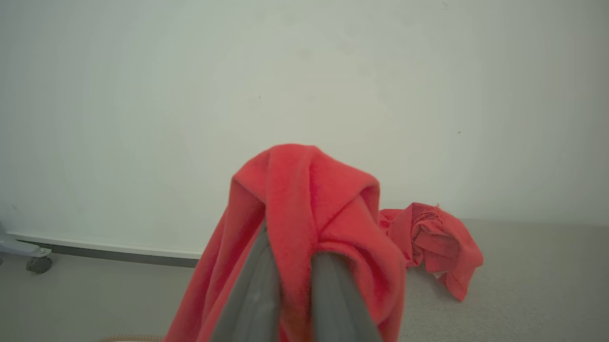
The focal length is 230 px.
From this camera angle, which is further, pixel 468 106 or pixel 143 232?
pixel 143 232

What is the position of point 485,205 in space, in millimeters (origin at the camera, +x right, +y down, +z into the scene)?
(556, 57, 707)

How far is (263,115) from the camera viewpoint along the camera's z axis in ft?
2.073

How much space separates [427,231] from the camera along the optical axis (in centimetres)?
33.3

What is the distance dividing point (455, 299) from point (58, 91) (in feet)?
3.464

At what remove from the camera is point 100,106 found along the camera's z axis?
2.064 ft

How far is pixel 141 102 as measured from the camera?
625 mm

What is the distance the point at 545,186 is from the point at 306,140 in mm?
742

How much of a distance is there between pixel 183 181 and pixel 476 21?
2.892 feet

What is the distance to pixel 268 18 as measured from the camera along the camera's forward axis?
550mm

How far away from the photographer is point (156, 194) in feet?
2.350

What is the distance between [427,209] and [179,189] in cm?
67.7

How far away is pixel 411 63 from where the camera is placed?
22.67 inches

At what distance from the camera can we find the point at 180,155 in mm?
673

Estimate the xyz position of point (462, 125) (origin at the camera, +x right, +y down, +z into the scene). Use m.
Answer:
(0.425, -0.169, 0.626)

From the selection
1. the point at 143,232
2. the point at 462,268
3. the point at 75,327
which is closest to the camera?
the point at 462,268

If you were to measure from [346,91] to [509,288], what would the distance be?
0.527 m

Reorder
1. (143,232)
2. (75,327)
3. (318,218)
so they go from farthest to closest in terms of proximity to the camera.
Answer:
1. (143,232)
2. (75,327)
3. (318,218)

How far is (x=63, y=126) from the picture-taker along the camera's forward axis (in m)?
0.647

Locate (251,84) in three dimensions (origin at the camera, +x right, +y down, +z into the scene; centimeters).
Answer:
(-14.2, -27.1, 60.5)

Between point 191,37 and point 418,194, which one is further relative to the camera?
point 418,194

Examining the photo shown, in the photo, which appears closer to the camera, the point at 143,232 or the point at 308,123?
the point at 308,123

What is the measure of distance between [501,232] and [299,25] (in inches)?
26.29
